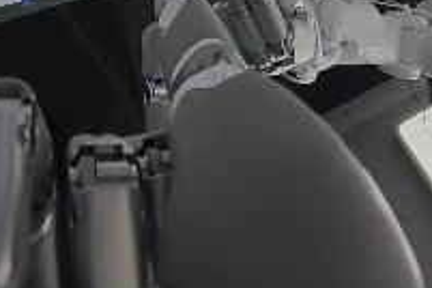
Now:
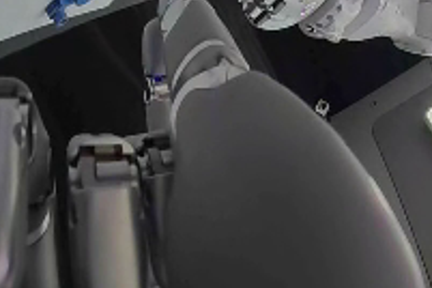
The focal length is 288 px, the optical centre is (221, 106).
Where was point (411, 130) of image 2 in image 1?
[382, 143]
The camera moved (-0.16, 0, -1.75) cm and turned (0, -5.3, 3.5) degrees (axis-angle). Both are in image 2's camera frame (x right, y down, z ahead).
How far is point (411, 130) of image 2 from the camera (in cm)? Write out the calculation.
Same point in image 1: (382, 143)
Lens distortion: too large to triangulate
Estimated depth ~ 252.6 cm
